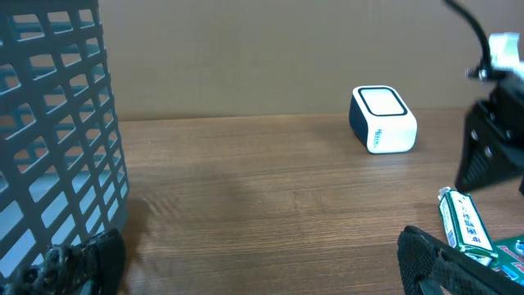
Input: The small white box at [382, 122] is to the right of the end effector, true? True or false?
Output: True.
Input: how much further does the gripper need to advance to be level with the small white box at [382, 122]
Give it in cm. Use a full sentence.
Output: Counting only the direction the gripper points, the small white box at [382, 122] is ahead of the jaw tips by 35.1 centimetres.
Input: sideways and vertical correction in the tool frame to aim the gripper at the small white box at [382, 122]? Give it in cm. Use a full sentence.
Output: The sideways and vertical offset from the gripper's axis to the small white box at [382, 122] is 20.1 centimetres right and 8.6 centimetres down.
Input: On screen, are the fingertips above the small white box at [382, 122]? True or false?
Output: False.
